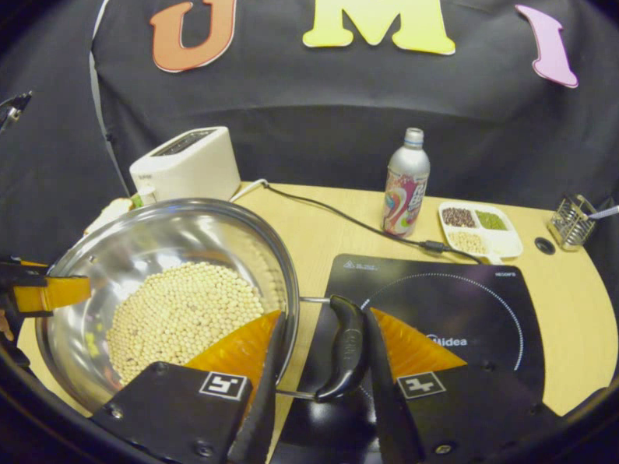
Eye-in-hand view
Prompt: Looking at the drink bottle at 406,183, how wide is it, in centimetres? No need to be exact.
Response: 6 centimetres

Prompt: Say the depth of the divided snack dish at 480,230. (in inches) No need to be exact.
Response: 16 inches from the camera.

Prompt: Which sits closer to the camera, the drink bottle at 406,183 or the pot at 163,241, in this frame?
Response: Should be the pot.

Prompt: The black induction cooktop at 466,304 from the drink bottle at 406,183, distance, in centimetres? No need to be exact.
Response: Roughly 21 centimetres in a straight line.

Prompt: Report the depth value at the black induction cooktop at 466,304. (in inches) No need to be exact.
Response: The camera is 10 inches from the black induction cooktop at 466,304.

